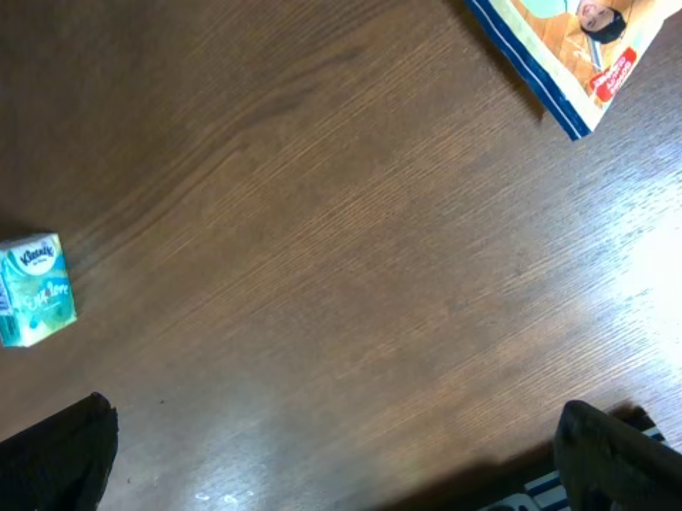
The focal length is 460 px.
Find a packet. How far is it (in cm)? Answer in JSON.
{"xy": [23, 264], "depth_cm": 32.9}
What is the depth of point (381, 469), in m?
0.381
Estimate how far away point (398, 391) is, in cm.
35.7
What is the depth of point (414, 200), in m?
0.313
